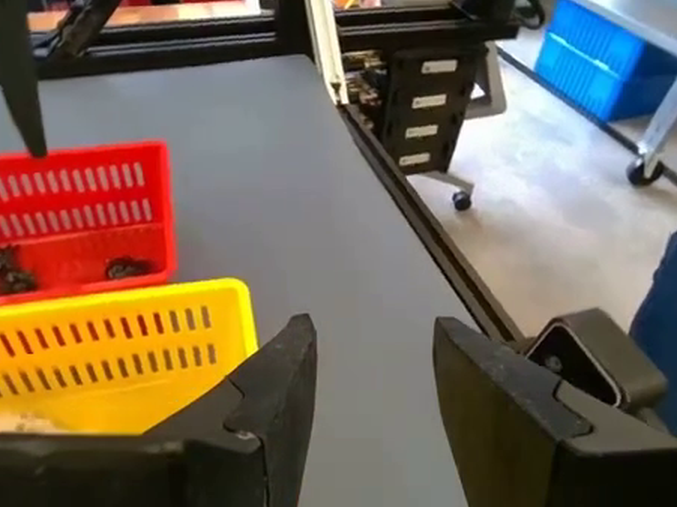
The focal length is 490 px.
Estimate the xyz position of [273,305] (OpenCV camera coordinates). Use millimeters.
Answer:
(-37, 30, 279)

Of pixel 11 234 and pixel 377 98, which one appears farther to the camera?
pixel 377 98

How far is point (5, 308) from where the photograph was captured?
0.629 ft

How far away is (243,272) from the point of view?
0.968 ft

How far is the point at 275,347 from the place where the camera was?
0.087 m

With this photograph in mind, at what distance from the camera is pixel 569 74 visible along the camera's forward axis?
2.350 m

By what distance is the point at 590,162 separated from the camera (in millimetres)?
1993

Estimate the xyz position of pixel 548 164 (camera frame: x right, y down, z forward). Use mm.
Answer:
(826, -351, 1953)

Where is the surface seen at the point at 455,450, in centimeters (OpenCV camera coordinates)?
(2.2, 3.7, 9.0)

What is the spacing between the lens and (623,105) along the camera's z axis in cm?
220.4

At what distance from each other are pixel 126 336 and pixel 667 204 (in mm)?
2090

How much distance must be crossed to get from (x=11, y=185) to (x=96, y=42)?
259mm

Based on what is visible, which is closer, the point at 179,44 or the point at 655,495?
the point at 655,495

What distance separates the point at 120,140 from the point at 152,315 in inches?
8.84

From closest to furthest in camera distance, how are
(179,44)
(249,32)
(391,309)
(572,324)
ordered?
(572,324), (391,309), (179,44), (249,32)

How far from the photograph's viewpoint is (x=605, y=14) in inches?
83.73

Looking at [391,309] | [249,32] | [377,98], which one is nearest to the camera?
[391,309]

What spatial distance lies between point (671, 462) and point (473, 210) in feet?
5.629

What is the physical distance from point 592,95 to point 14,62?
2.554 meters

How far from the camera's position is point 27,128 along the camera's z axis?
13.2 cm

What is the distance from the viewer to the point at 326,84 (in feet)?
1.474

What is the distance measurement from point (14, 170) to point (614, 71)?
2444mm
